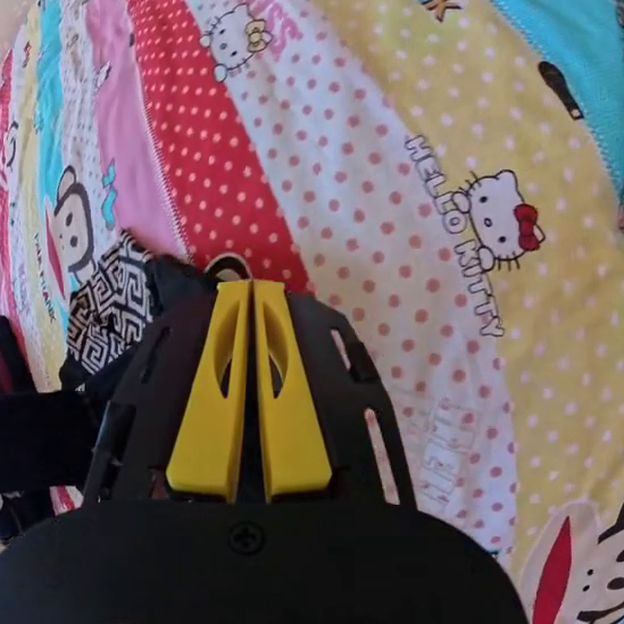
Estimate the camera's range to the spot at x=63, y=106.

329mm

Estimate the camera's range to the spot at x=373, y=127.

171mm

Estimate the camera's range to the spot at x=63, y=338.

357mm

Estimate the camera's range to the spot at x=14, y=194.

415mm

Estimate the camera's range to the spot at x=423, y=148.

163mm

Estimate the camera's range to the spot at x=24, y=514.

426mm

